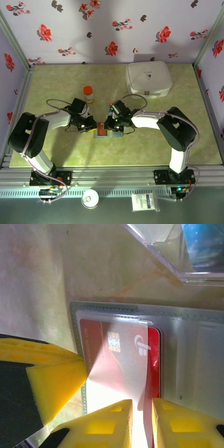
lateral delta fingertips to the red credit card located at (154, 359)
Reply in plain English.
That's 0.005 metres to the right.

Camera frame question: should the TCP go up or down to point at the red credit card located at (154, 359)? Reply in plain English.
Move up in the image.

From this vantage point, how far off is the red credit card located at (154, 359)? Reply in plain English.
The depth is 0.085 metres.

